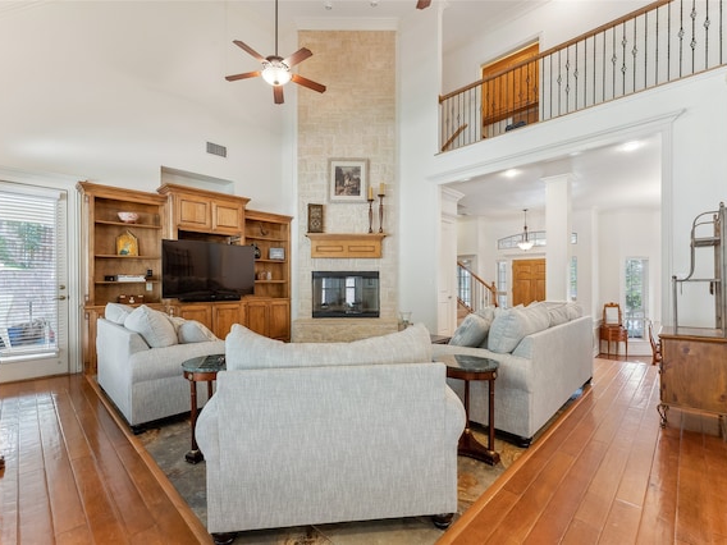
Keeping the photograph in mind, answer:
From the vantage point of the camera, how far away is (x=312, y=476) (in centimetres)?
153

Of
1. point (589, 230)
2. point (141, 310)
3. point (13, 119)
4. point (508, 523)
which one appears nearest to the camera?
point (508, 523)

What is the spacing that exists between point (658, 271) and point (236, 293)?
889cm

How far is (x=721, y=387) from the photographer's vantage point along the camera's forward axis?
8.77ft

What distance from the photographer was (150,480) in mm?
2008

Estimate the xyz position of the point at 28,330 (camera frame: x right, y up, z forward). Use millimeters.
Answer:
(-3936, -684, 4048)

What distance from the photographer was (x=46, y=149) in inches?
165

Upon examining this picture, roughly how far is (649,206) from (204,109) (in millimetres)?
9096

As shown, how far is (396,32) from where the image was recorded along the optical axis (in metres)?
6.72

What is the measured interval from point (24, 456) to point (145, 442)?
71 centimetres

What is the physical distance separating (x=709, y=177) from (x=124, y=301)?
22.0ft

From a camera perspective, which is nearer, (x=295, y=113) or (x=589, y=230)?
(x=295, y=113)

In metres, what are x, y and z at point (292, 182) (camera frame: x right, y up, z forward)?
(-1.38, 1.74, 6.80)

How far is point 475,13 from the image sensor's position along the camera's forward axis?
21.5ft

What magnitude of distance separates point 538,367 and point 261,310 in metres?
4.61

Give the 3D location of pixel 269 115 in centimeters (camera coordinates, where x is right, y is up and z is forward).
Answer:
(-182, 302, 679)

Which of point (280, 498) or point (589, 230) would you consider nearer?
point (280, 498)

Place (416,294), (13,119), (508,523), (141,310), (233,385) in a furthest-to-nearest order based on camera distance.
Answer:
(416,294), (13,119), (141,310), (508,523), (233,385)

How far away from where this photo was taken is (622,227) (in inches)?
321

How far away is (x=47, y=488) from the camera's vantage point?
193cm

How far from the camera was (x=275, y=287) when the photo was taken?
687 centimetres

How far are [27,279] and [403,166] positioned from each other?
224 inches

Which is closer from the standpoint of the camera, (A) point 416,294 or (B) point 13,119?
(B) point 13,119
